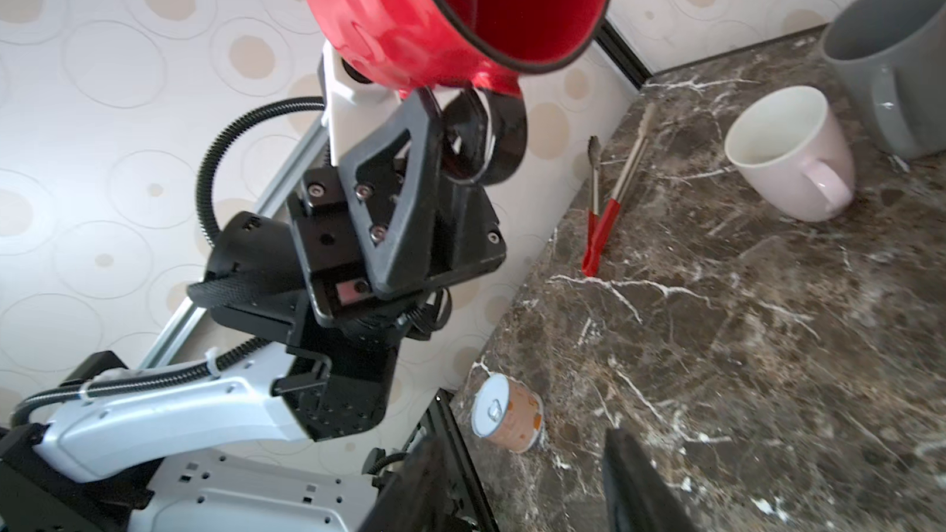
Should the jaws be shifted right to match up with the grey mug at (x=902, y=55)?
yes

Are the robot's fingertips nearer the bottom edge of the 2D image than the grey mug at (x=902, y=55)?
yes

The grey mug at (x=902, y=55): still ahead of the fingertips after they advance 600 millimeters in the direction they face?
no

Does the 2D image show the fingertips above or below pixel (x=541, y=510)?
above

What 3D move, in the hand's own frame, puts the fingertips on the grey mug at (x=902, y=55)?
right by 270 millimeters; up by 64 millimeters; forward by 234 millimeters

